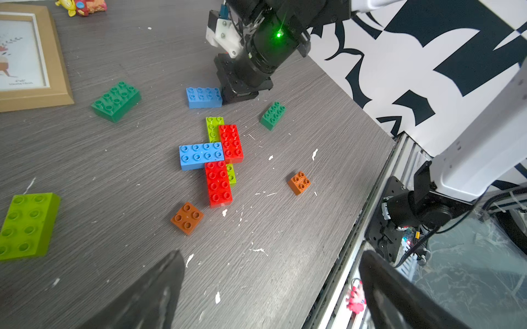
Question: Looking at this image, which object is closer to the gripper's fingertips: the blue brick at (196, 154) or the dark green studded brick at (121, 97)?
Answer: blue brick

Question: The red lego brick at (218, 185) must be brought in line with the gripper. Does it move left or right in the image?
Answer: right

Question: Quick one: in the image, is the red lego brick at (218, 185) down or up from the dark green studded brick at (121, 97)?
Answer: down

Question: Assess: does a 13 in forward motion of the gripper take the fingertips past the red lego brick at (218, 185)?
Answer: yes

